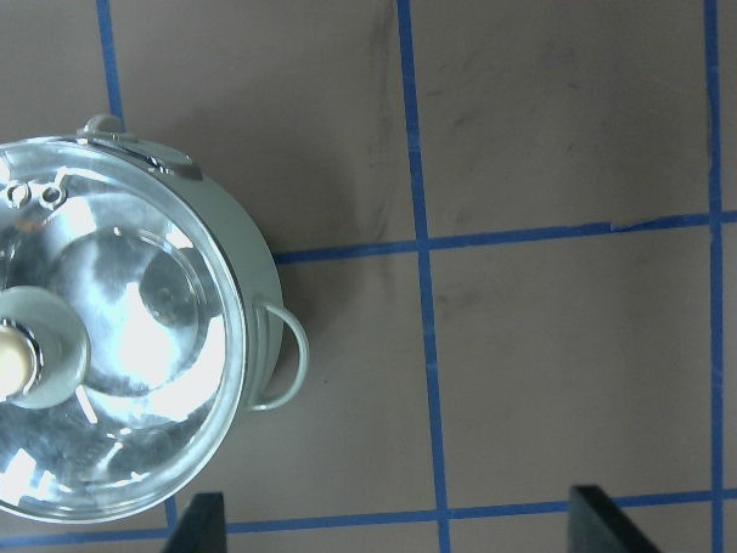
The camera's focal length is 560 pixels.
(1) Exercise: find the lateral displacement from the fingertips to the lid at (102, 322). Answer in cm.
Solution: Just about 18.6 cm to the left.
